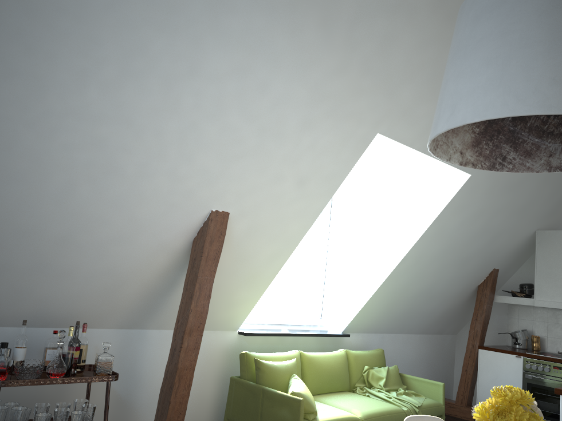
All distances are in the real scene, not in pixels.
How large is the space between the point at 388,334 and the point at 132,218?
12.8 feet

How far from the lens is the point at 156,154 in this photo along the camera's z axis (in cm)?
300

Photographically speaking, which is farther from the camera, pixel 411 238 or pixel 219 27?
pixel 411 238

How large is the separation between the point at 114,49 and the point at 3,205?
1.06m

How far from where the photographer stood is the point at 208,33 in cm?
267

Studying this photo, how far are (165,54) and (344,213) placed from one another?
350cm

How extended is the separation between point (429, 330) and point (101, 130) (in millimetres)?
5218

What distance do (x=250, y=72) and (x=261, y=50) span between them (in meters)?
0.15

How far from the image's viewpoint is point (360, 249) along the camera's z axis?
18.1 ft

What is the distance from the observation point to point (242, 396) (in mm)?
4110

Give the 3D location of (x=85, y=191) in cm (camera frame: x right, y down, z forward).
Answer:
(-113, -11, 294)

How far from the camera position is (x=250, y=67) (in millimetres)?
2920

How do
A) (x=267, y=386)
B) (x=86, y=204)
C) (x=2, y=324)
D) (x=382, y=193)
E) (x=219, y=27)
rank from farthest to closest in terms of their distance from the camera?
(x=382, y=193)
(x=267, y=386)
(x=2, y=324)
(x=86, y=204)
(x=219, y=27)

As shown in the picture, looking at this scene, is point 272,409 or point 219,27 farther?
point 272,409

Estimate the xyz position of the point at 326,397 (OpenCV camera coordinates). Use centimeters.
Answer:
(40, 167, 454)

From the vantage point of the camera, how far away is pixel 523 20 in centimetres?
153

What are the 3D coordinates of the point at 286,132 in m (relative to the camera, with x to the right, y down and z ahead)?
(0.03, -0.51, 3.36)

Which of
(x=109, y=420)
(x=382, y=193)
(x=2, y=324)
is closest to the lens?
(x=2, y=324)

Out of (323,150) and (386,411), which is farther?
(386,411)

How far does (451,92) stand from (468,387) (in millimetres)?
5547

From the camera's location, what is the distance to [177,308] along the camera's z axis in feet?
13.1

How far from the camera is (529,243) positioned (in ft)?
20.6

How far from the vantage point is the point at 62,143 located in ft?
8.83
